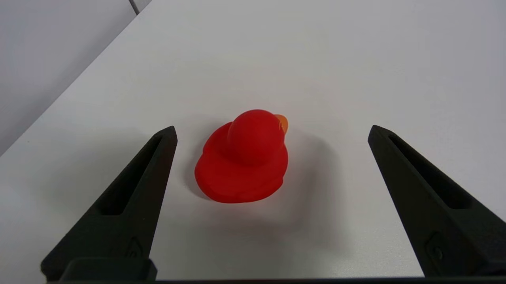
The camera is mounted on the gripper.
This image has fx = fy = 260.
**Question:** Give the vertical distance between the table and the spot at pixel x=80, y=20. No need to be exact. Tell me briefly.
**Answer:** Its height is 2 cm.

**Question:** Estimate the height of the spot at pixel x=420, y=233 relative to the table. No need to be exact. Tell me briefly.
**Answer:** It's 5 cm up.

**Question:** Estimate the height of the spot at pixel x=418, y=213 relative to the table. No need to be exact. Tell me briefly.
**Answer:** It's 6 cm up.

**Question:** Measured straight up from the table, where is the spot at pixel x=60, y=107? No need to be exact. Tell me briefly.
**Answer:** Its height is 0 cm.

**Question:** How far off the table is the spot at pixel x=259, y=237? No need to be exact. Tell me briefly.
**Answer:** It's 0 cm up.

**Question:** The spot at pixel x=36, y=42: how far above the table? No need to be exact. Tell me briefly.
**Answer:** Its height is 3 cm.

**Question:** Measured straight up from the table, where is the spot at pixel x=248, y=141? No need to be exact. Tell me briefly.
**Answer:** It's 4 cm up.

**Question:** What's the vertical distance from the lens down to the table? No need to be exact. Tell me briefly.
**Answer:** It's 14 cm up.

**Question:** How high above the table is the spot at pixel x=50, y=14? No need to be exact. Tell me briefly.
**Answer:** Its height is 4 cm.

